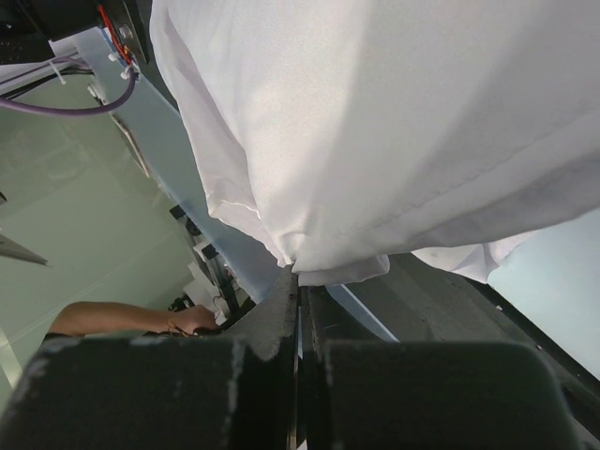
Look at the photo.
As the crow flies, the white shirt seen at x=394, y=141 to pixel x=511, y=147 is 3 cm.
The scene depth at pixel x=502, y=125 is 9 cm.
Pixel x=131, y=270 and pixel x=20, y=292 sit about 43 cm from each other.
The estimated depth of the white shirt seen at x=394, y=141 from the camera is 10 cm.
The scene depth at pixel x=20, y=292 is 148 cm.
